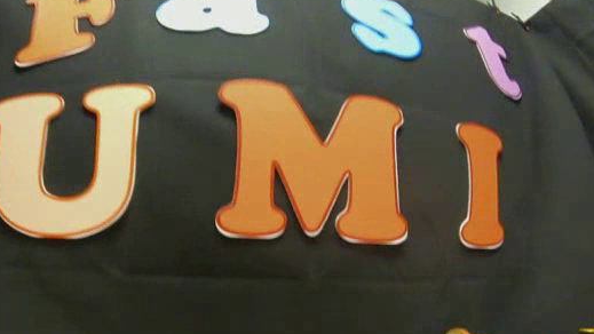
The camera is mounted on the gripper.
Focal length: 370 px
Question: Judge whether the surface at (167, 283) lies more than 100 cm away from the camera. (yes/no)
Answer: no

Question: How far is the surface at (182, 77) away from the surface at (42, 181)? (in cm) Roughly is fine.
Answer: The distance is about 30 cm.

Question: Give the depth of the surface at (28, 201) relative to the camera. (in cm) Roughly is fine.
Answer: About 43 cm from the camera.

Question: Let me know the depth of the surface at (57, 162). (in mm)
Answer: 475 mm from the camera.

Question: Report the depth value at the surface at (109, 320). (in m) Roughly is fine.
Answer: The camera is 0.43 m from the surface at (109, 320).

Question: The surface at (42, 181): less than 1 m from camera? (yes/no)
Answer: yes

